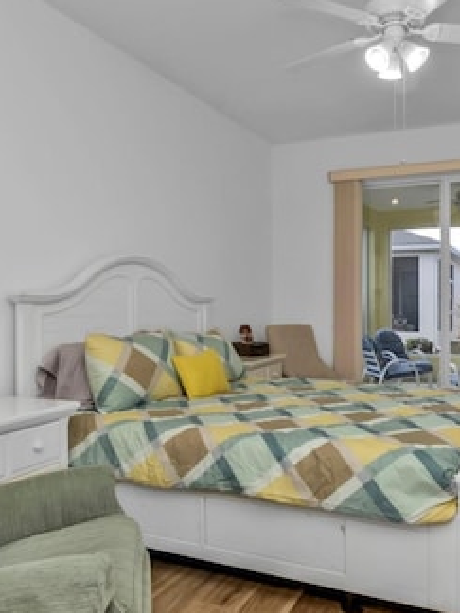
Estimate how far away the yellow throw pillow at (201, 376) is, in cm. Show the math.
Endpoints: (178, 379), (226, 367)
Actual size ≈ 26.3 cm
Apparent size = √((226 − 178)² + (379 − 367)²) = 49 px
Focal length ≈ 610 px
Depth = focal length × actual size / apparent size = 610 × 26.3 / 49 = 327.4 cm
